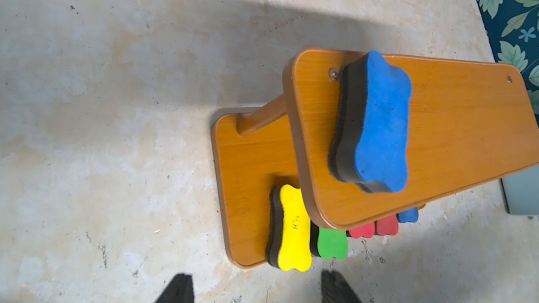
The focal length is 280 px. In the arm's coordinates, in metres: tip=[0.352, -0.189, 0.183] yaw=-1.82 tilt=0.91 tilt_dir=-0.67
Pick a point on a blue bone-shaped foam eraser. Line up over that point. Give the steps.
Blue bone-shaped foam eraser: at (369, 147)
Spot straight below the gripper: (167, 252)
Offset right in the picture ≈ 0.064 m
Offset up in the picture ≈ 0.053 m
Picture right, in the arm's axes = (cos(yaw), sin(yaw)) = (cos(-1.82), sin(-1.82)) = (-0.247, -0.969)
Picture up, in the arm's axes = (-sin(yaw), cos(yaw)) = (0.969, -0.247)
Move = offset right · picture right + offset up · picture up = 0.064 · (-0.247, -0.969) + 0.053 · (0.969, -0.247) = (0.036, -0.075) m
New position = tip + move = (0.352, -0.189) + (0.036, -0.075) = (0.388, -0.264) m
Length of the move = √(0.036² + (-0.075)²) = 0.083 m
Lined up to begin with (within 0.02 m)? 0.083 ≥ 0.02, so no
